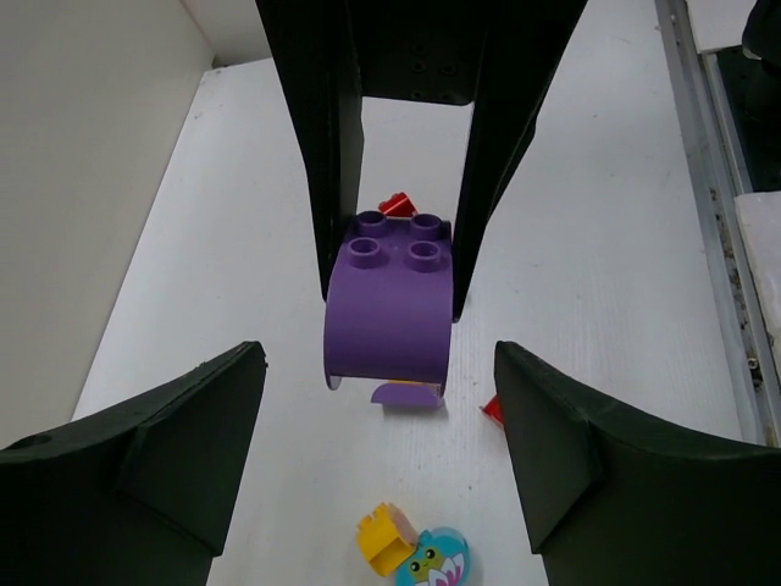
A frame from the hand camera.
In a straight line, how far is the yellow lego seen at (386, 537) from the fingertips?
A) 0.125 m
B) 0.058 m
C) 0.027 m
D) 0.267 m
D) 0.267 m
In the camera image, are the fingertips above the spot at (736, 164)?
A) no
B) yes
A) no
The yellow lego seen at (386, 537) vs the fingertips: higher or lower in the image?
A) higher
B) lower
B) lower
